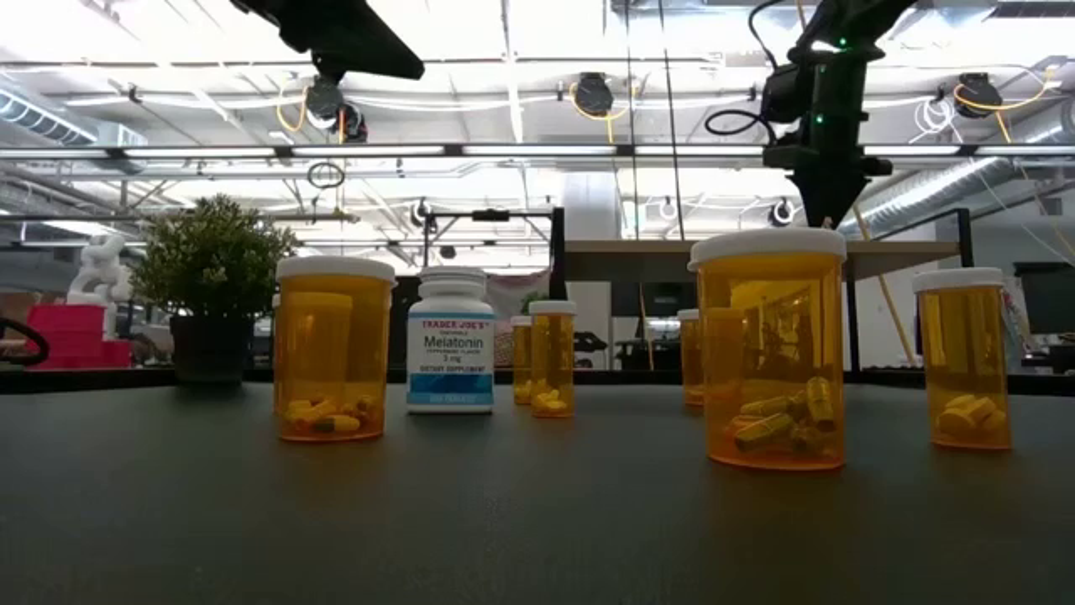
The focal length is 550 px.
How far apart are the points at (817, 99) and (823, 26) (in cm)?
8.3
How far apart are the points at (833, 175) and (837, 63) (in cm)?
13.4
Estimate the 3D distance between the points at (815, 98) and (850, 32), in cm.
7.7
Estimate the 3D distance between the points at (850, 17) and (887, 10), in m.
0.036
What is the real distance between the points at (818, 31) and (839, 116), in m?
0.108
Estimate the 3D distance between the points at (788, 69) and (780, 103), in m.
0.050
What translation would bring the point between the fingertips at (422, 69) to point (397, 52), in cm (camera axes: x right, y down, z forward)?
-1.5, -0.6, -1.5
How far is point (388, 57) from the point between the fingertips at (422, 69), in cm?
2.6
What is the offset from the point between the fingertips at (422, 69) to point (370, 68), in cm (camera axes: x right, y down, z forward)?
-3.9, -0.2, 0.2
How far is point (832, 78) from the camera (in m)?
0.655
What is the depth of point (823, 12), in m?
0.647
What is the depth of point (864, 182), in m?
0.681
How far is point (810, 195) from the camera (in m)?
0.686
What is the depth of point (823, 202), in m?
0.670
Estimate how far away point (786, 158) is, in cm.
63.7
